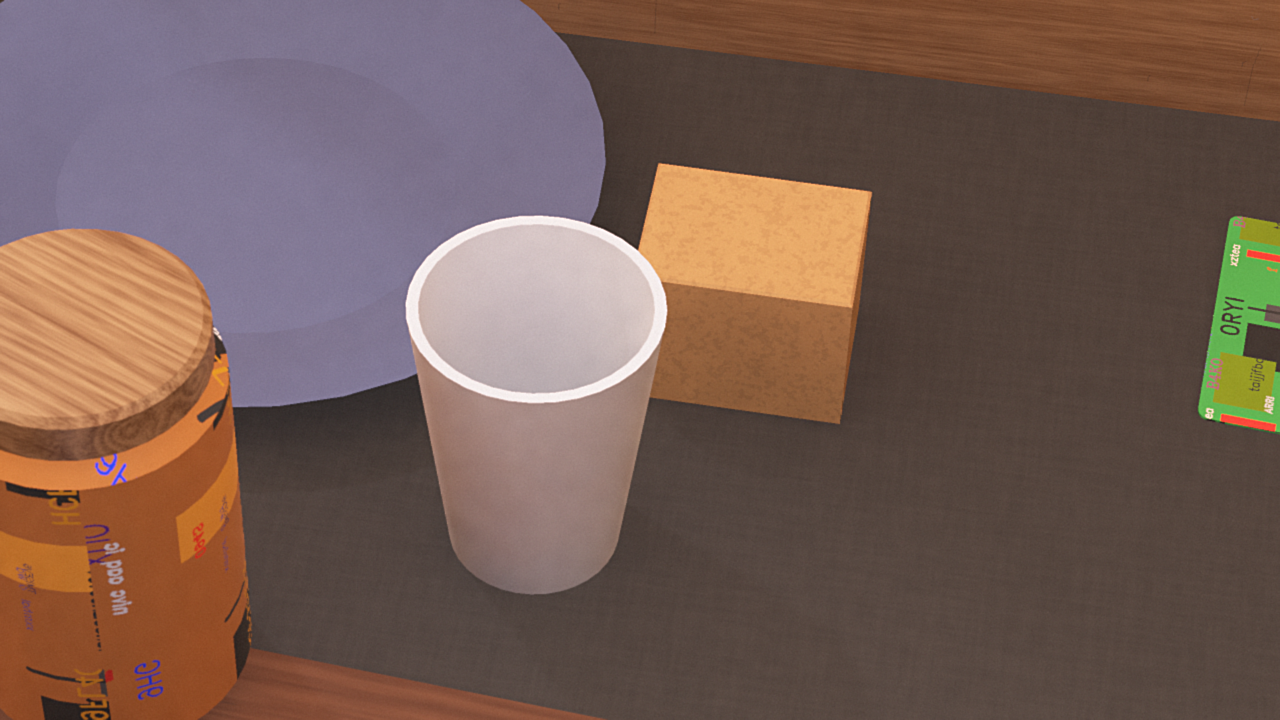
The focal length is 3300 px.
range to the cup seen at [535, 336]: 0.892 meters
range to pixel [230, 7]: 1.040 meters
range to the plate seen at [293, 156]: 1.004 meters
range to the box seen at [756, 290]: 0.907 meters
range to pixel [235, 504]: 0.824 meters
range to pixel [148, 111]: 1.016 meters
